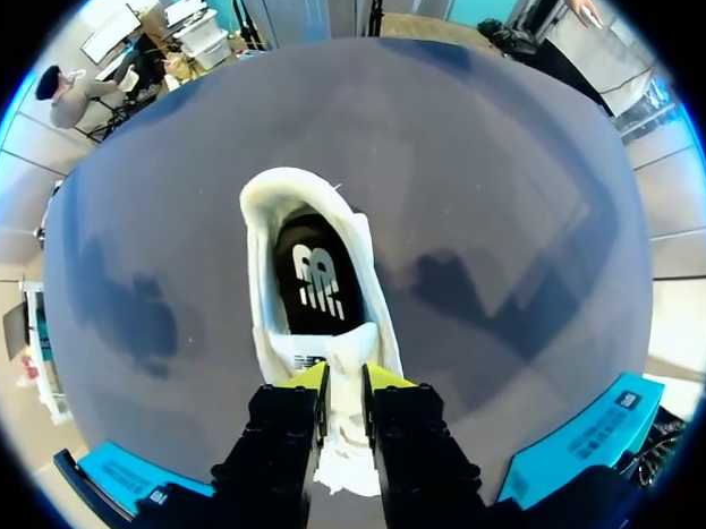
What's farther from the viewpoint: the black insole located at (315, 272) or the point at (227, 361)? Tell me briefly.
Farther: the point at (227, 361)

how far away is the black insole located at (315, 272) from the point at (227, 361)
Tell me briefly.
About 145 mm.

Along the viewing direction, how far away is the point at (196, 438)? Tell me briefly.
That's 199 mm.

What is the distance between the camera and the point at (205, 432)? Tell me briefly.
I'd estimate 201 mm.

Tell me the distance from the viewpoint to the point at (541, 286). Tell me briefly.
216 mm from the camera.

Find which of the point at (300, 278) and the point at (379, 86) lies farther from the camera. Tell me briefly.
The point at (379, 86) is more distant.

